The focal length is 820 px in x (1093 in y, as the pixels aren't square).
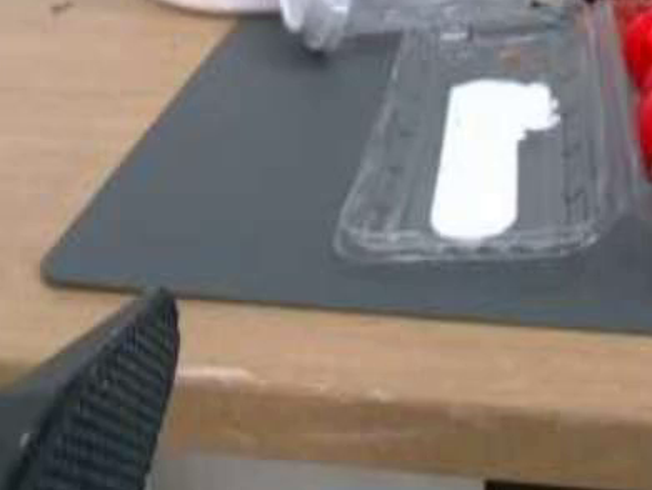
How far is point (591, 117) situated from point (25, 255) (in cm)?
22.5

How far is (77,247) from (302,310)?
0.09 metres

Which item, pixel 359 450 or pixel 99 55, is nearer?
pixel 359 450

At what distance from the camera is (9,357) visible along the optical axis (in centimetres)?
27.1

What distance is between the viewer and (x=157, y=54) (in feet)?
1.57

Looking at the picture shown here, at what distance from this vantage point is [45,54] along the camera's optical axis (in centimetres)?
48.4

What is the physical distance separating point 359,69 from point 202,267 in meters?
0.17

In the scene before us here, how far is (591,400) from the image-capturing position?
0.23m

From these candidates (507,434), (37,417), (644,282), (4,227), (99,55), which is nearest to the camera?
(37,417)

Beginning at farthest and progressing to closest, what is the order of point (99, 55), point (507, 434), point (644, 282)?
point (99, 55) > point (644, 282) > point (507, 434)

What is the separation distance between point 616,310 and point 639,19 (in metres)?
0.18

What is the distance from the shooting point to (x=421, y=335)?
263mm

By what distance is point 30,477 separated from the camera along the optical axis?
8.8 centimetres

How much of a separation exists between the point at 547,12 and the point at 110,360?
1.347ft

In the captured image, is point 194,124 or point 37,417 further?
point 194,124

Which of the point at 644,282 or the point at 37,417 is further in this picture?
the point at 644,282

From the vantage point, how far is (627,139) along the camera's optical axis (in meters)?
0.29

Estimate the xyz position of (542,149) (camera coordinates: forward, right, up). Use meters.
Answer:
(0.342, 0.095, 0.031)

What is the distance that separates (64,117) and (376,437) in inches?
9.20

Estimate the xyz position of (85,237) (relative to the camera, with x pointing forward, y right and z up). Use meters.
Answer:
(0.321, -0.088, 0.002)

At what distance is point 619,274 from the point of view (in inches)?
10.89

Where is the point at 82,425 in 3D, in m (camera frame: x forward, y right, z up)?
(0.098, -0.027, -0.016)

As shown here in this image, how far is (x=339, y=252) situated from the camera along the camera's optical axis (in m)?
0.29
